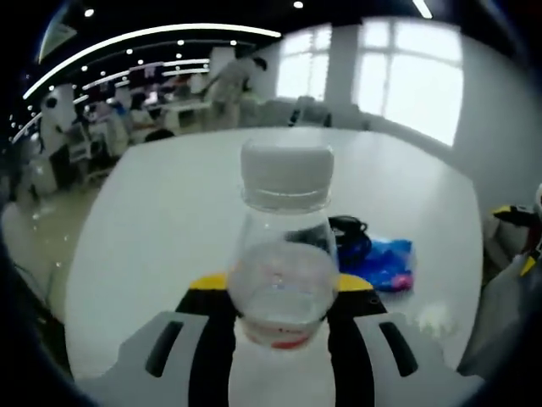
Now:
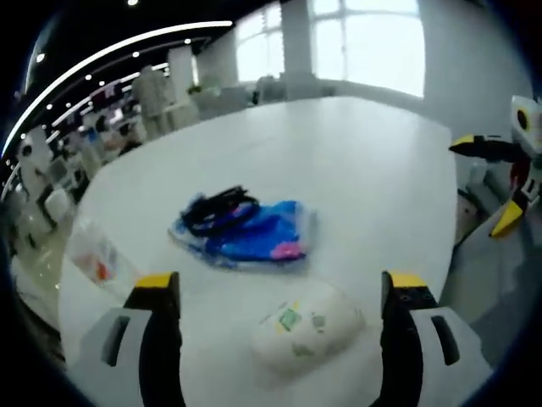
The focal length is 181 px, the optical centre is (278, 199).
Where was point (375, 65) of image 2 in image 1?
[413, 107]
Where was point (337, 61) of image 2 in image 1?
[378, 96]
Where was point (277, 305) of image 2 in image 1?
hidden
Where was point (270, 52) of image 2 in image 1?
[313, 73]
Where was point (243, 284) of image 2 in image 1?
hidden
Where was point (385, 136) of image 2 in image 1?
[428, 184]
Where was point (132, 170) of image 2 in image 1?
[180, 160]
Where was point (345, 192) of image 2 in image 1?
[414, 235]
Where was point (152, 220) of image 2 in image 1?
[230, 229]
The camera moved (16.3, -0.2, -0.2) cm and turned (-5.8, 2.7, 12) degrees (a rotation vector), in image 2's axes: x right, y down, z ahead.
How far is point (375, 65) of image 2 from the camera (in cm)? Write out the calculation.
Match in image 1: (413, 107)
Lens distortion: too large to triangulate
Estimated depth: about 159.4 cm
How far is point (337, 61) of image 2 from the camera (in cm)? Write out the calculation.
Match in image 1: (378, 96)
Lens distortion: too large to triangulate
Estimated depth: about 195.5 cm
